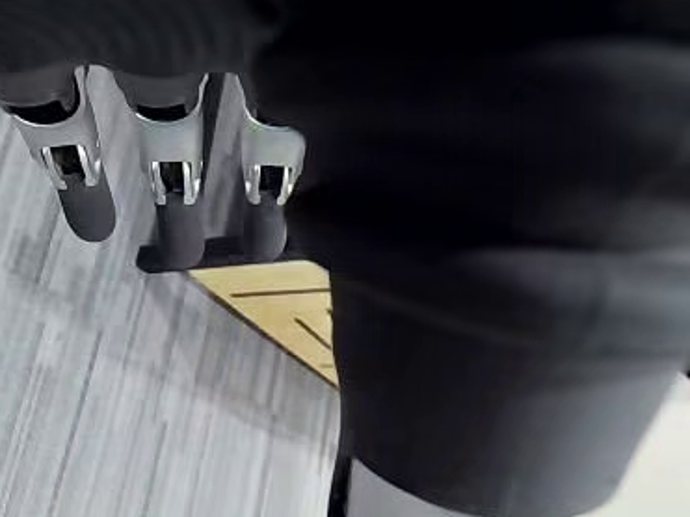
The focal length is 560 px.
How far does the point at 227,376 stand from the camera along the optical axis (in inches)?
38.99

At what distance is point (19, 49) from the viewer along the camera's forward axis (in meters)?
0.081

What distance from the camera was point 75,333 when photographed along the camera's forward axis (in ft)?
2.467

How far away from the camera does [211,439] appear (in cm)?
93.3

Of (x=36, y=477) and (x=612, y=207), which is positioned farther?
(x=36, y=477)

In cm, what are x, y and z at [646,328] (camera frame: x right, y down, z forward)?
(2.7, 0.7, 5.5)

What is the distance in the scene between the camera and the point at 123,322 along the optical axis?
0.822 m

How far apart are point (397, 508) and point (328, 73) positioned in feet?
0.163

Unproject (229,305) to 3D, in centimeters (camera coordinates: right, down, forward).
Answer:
(-21.3, 8.9, 101.8)

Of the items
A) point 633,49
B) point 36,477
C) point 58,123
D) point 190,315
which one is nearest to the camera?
point 633,49

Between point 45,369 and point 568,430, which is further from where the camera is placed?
point 45,369

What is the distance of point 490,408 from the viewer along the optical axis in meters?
0.060

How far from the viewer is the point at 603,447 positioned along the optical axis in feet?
0.204

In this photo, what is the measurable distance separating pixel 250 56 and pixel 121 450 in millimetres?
849

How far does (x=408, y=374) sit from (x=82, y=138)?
0.101 m

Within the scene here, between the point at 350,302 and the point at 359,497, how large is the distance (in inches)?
1.07

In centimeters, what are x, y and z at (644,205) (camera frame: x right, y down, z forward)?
(2.5, -0.4, 5.2)

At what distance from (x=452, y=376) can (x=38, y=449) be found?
778 mm

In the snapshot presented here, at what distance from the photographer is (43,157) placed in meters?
0.131

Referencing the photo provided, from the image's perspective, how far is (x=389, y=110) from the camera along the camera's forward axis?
54 millimetres

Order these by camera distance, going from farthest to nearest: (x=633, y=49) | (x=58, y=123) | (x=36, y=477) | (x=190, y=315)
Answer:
(x=190, y=315)
(x=36, y=477)
(x=58, y=123)
(x=633, y=49)

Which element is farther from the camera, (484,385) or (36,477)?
(36,477)
